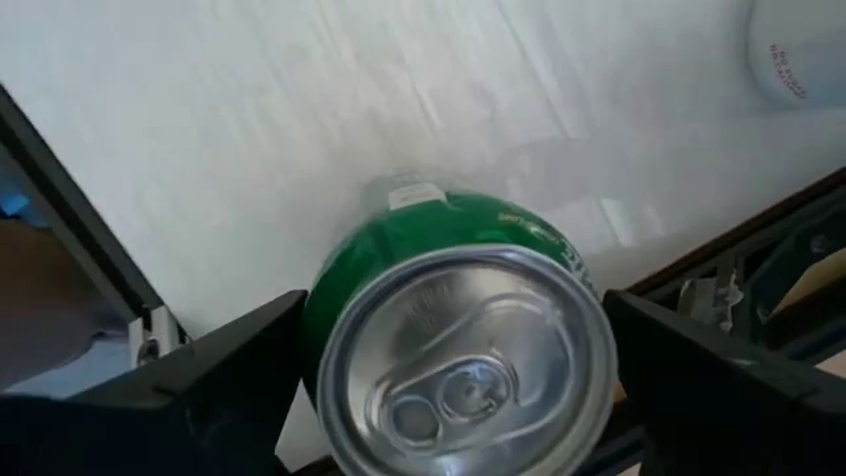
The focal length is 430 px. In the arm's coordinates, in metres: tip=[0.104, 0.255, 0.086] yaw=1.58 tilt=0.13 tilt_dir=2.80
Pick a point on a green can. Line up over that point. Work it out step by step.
Green can: pixel (461, 357)
Going straight down, the gripper lands at: (463, 310)
Gap right in the image ≈ -0.005 m
Gap up in the image ≈ 0.005 m (measured in the arm's xy plane; from this camera angle, the point appears below the landing spot)
Image right, in the arm's axes = (cos(yaw), sin(yaw)) = (cos(1.58), sin(1.58)) = (-0.009, 1.000)
Image up, in the arm's axes = (-sin(yaw), cos(yaw)) = (-1.000, -0.009)
Move = gap right × image right + gap up × image up = -0.005 × (-0.009, 1.000) + 0.005 × (-1.000, -0.009) = (-0.005, -0.005) m
Target = tip + move = (0.104, 0.255) + (-0.005, -0.005) = (0.099, 0.250) m
Distance to move = √((-0.005)² + (-0.005)²) = 0.007 m
Lined up to begin with (within 0.02 m)? 0.007 < 0.02, so yes
